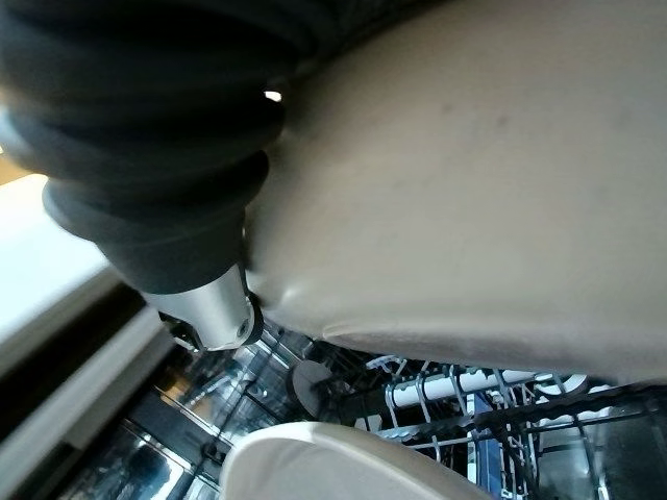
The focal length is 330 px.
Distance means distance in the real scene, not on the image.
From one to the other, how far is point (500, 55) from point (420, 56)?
24 millimetres

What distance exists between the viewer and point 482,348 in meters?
0.10

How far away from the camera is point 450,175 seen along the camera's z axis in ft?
0.28

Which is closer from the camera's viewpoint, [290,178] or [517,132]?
[517,132]

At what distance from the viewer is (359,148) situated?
0.09 meters

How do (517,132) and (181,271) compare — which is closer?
(517,132)

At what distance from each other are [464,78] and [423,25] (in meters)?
0.02

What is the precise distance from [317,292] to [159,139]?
74 millimetres

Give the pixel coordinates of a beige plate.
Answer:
(469, 188)

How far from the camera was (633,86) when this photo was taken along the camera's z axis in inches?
3.38

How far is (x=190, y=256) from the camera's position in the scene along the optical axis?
0.341ft

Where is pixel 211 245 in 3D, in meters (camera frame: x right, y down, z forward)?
(-0.034, -0.007, 0.105)

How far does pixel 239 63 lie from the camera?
0.205ft

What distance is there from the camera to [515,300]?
9.2 cm

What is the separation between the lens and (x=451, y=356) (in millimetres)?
121

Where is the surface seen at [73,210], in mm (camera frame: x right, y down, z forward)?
(-61, -14, 83)

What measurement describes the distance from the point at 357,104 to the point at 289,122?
0.078 ft
